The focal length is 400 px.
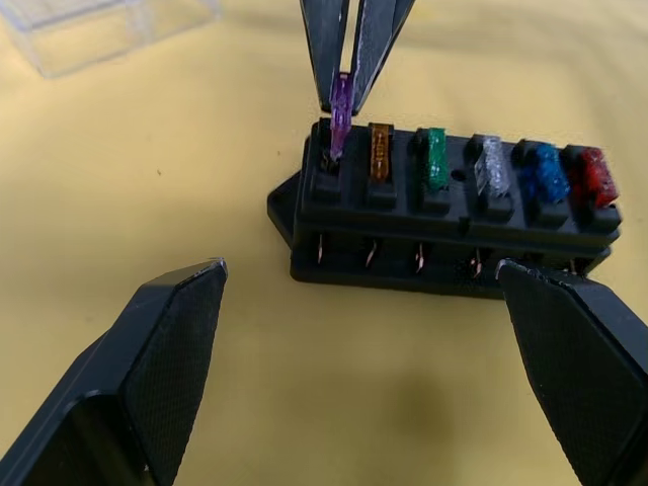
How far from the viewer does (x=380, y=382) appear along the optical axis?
0.357ft

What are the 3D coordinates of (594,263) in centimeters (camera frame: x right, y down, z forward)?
(8.1, 0.8, 11.8)

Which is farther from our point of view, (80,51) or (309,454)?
(80,51)

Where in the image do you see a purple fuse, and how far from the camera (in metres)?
[341,110], 0.101 metres

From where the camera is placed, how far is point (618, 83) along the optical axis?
200 millimetres

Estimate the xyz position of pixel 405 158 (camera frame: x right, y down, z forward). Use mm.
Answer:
(25, -24, 121)

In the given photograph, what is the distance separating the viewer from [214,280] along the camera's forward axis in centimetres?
9.2

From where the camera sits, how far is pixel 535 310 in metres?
0.083

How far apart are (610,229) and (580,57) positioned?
0.491ft

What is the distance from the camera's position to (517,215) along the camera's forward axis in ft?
0.368

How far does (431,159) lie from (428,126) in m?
0.065

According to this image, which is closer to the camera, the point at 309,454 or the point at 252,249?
the point at 309,454

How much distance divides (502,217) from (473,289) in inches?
0.96

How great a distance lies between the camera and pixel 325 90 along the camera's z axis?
0.335ft

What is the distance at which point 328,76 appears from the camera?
0.102 meters

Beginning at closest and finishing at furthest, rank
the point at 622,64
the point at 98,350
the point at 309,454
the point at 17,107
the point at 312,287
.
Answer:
the point at 98,350, the point at 309,454, the point at 312,287, the point at 17,107, the point at 622,64

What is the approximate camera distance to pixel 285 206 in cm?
13.4

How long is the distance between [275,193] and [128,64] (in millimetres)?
105
